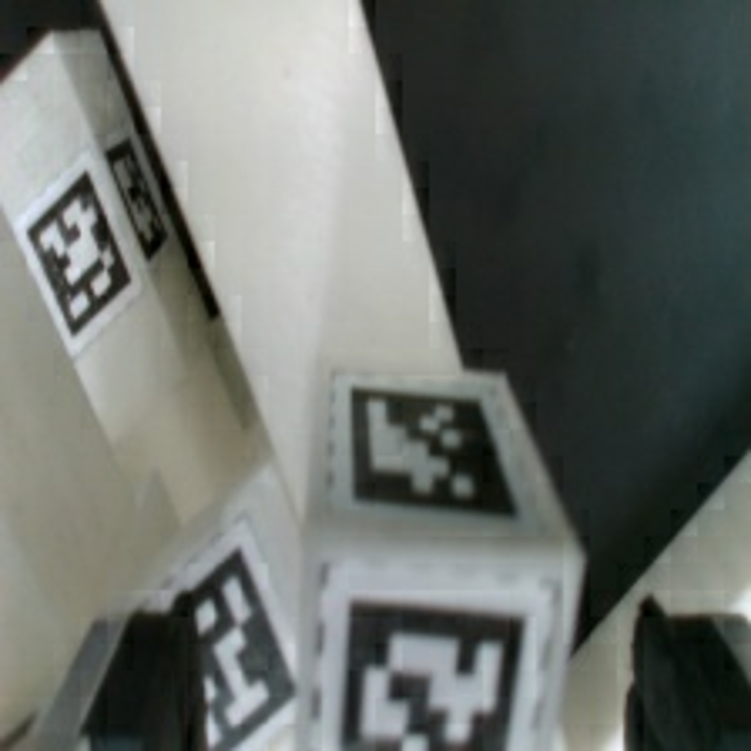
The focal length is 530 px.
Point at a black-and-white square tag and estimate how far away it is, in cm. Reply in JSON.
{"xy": [152, 229], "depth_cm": 15.8}
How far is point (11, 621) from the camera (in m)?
0.09
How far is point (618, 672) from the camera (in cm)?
20.5
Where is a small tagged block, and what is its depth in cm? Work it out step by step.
Location: (440, 561)
Edge pixels: (303, 561), (581, 567)
Size in pixels = sqrt((581 - 303)^2 + (567 - 561)^2) = 278 px
Physical size: about 2.9 cm
Depth = focal length * physical size / size in pixels = 530 * 2.9 / 278 = 5.5 cm
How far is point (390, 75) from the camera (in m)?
0.17
